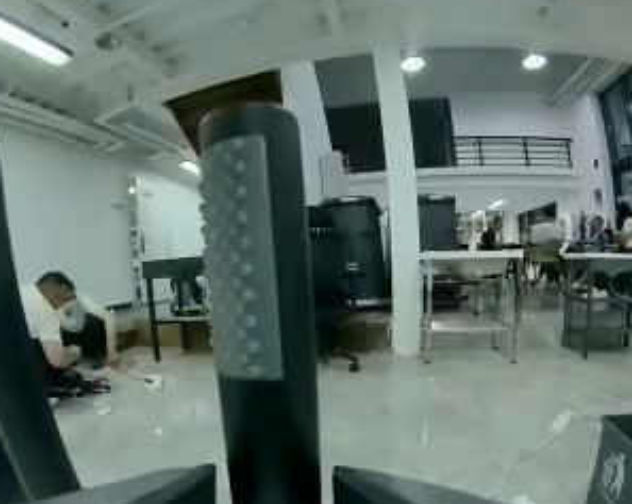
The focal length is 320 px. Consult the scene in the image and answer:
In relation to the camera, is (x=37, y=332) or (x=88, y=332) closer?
(x=37, y=332)

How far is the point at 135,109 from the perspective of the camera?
3.59 meters

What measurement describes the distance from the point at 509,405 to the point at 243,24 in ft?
11.32

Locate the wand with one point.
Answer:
(262, 298)

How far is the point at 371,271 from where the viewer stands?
2986mm

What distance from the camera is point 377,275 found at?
9.858ft

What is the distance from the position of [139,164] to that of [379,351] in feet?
14.76

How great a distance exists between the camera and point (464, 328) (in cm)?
232.9

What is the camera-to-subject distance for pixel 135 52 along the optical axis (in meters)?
2.44

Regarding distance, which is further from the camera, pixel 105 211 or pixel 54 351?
pixel 105 211

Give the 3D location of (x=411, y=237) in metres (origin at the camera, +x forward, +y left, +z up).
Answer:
(2.559, -0.756, 0.127)

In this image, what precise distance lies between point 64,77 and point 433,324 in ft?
14.08

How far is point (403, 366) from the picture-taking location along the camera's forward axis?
2244mm

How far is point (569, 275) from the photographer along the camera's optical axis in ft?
8.31

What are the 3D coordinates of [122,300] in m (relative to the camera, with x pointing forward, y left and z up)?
(4.153, 2.826, -0.647)

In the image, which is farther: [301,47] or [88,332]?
[301,47]

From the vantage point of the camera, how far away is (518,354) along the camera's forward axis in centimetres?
238.4

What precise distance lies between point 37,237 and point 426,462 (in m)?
4.15
